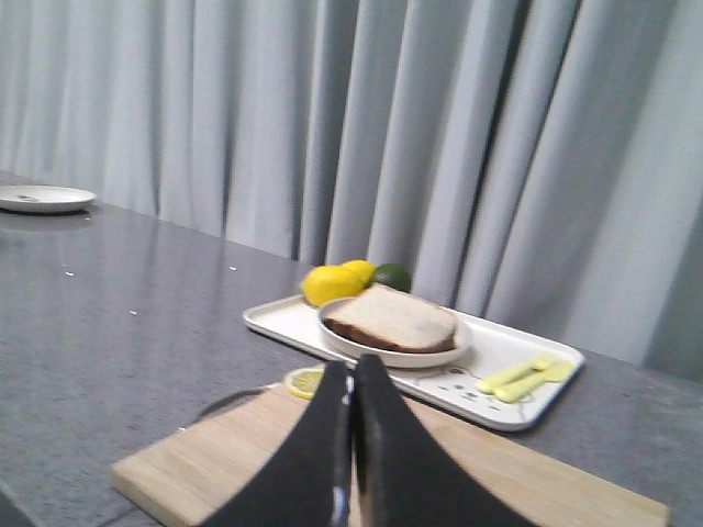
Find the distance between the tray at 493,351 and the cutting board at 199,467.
~42.0 cm

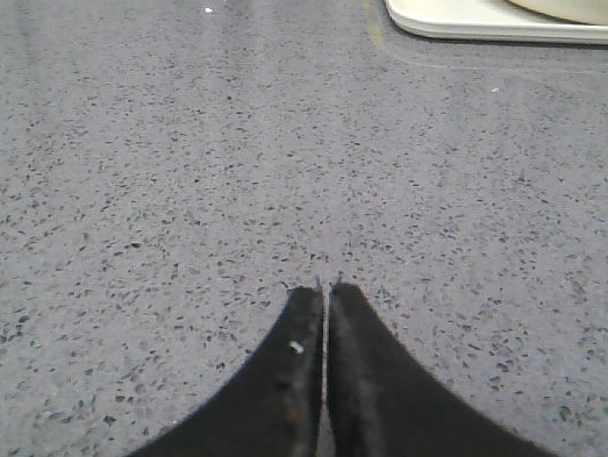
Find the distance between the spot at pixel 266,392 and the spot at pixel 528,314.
~12.7 cm

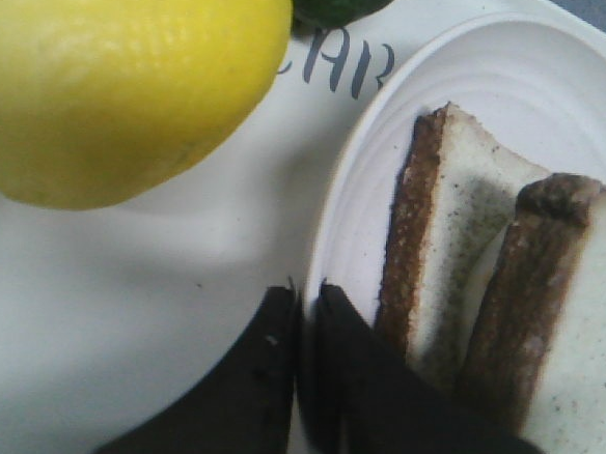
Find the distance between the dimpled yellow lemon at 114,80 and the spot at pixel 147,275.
~6.3 cm

